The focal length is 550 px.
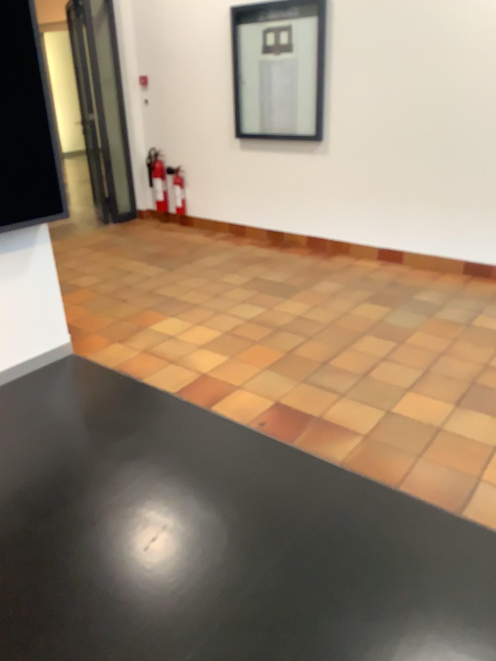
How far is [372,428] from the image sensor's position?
2529mm

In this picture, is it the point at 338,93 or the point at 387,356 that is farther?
the point at 338,93

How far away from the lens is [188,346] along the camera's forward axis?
3357 mm

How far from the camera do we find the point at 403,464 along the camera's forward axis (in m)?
2.29

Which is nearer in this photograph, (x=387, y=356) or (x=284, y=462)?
(x=284, y=462)

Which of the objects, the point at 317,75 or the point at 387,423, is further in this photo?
the point at 317,75

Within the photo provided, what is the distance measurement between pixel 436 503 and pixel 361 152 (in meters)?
3.38

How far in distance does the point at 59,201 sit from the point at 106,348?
0.98 metres

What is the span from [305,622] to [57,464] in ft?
4.09

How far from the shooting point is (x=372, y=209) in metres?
4.80

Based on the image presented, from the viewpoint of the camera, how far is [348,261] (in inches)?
190

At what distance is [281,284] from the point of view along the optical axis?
4332mm

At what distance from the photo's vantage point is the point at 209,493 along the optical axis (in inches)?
85.1

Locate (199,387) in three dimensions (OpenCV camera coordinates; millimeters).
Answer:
(-256, 342, 2912)

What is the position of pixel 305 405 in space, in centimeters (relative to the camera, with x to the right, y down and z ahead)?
(29, 41, 273)

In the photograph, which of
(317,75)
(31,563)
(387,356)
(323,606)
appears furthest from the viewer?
(317,75)

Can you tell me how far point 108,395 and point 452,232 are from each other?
308cm

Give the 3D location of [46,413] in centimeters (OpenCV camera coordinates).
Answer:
(-99, 45, 270)

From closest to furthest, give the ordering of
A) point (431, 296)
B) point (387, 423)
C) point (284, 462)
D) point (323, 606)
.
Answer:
point (323, 606), point (284, 462), point (387, 423), point (431, 296)

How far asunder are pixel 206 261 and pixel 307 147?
54.8 inches

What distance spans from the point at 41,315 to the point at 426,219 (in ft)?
10.3

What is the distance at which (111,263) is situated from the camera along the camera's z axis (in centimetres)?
483

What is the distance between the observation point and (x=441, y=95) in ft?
13.5
